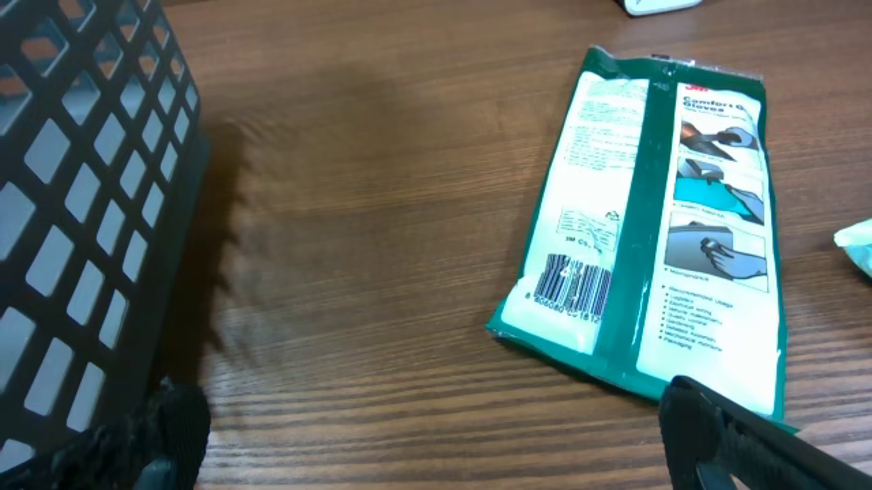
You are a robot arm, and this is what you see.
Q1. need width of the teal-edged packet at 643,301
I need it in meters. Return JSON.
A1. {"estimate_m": 0.132}

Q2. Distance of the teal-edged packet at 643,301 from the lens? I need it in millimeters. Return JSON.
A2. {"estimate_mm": 228}

